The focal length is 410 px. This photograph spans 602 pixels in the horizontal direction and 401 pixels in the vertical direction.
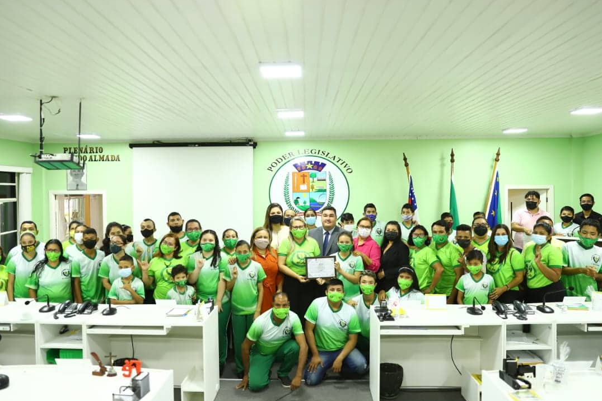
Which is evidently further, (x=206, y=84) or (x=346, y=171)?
(x=346, y=171)

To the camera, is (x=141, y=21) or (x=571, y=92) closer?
(x=141, y=21)

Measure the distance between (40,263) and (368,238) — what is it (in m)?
4.02

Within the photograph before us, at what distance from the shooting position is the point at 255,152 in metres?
8.35

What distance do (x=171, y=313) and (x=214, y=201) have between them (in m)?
4.49

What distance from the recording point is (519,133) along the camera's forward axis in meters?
7.79

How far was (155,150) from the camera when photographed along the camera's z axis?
325 inches

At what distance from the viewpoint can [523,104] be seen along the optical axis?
15.8 ft

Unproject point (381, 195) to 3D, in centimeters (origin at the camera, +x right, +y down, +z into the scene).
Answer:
(162, -11, 835)

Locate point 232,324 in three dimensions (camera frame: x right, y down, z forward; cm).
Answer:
(-83, 149, 495)

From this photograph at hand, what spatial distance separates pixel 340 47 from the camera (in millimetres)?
2618

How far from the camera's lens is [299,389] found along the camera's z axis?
4272 millimetres

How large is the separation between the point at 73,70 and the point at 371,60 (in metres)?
2.23

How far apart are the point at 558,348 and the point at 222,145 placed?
631cm

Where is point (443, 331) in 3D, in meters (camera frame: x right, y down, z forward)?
(1.28, 1.18, 3.78)

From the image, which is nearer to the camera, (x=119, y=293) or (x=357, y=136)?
(x=119, y=293)

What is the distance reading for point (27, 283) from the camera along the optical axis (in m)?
4.66

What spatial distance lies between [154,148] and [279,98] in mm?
4927

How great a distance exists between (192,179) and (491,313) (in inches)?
238

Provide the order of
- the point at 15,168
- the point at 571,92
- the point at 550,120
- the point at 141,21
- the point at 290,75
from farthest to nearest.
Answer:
the point at 15,168
the point at 550,120
the point at 571,92
the point at 290,75
the point at 141,21

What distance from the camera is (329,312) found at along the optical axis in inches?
173

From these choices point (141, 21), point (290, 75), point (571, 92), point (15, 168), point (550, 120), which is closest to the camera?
point (141, 21)

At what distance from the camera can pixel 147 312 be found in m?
4.03
